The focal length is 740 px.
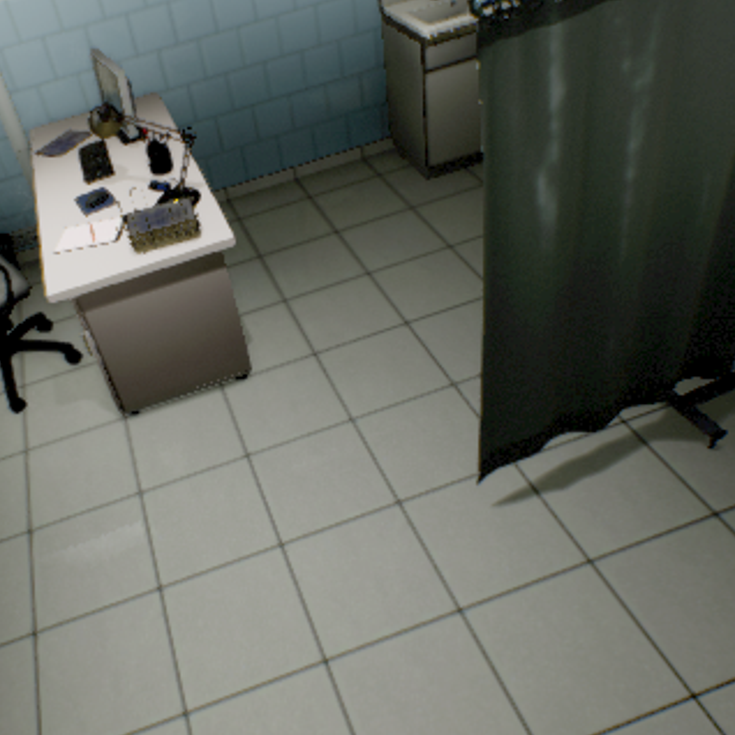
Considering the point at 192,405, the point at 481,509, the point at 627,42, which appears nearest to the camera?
the point at 627,42

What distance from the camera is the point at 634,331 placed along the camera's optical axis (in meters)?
2.80

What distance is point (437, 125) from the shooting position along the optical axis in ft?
15.3

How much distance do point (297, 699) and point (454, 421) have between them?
1356 millimetres

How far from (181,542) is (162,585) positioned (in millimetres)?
202

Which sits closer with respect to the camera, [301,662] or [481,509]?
[301,662]

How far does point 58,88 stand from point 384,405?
2710mm

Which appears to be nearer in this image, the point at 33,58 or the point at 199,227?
the point at 199,227

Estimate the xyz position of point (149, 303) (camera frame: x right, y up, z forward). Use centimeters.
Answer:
(-97, 28, 313)

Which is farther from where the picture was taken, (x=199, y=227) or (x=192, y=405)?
(x=192, y=405)

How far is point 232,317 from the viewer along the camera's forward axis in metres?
3.36

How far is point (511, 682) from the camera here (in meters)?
2.53

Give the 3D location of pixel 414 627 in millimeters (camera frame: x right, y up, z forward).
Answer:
(138, -893, 2673)

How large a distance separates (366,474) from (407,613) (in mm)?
636

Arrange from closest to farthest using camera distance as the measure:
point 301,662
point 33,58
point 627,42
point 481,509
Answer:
1. point 627,42
2. point 301,662
3. point 481,509
4. point 33,58

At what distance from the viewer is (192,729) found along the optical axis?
8.01ft

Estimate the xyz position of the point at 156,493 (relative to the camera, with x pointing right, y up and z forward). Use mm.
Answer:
(-942, -550, 3164)

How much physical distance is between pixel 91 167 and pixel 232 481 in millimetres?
1798

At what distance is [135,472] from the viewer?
326 cm

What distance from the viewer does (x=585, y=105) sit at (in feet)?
6.82

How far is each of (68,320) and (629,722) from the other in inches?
131

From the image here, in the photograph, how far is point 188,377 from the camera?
3.47m

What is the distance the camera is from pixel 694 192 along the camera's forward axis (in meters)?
2.48
